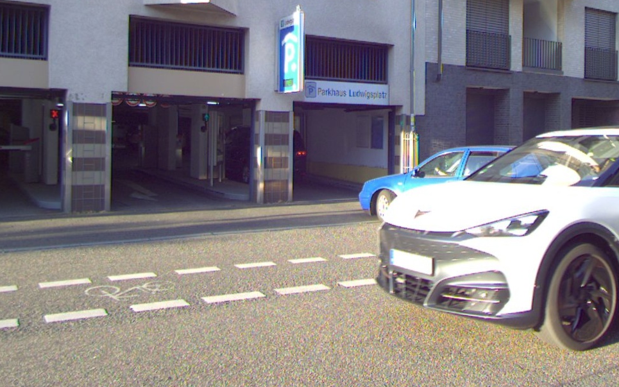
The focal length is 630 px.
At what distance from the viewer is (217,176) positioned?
17675mm

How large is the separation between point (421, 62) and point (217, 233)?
28.0ft

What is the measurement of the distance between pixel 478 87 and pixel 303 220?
9.00 m

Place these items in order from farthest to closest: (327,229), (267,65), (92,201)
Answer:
(267,65), (92,201), (327,229)

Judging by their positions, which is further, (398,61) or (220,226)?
(398,61)

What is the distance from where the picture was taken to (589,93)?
67.2 ft

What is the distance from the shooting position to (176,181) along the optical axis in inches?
693

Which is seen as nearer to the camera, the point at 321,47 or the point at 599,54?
the point at 321,47

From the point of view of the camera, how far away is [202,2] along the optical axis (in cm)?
1278

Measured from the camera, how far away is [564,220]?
14.8ft

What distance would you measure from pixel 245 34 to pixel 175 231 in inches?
207

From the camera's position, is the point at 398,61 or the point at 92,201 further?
the point at 398,61

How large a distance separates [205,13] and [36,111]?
8250 millimetres

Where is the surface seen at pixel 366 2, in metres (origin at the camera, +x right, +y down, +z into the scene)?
(1.42, -4.54, 15.25)

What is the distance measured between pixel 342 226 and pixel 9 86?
22.2ft

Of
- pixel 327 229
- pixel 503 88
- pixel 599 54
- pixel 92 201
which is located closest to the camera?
pixel 327 229

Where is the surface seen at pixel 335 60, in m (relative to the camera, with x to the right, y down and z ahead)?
(0.72, -3.49, 16.93)

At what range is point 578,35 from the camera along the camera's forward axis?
19291 millimetres

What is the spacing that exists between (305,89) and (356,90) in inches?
56.3

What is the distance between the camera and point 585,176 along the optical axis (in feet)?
16.1

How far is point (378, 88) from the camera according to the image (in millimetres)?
15863

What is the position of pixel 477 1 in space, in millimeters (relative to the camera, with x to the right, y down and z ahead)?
(4777, -5203, 17203)

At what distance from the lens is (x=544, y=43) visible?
63.2 ft
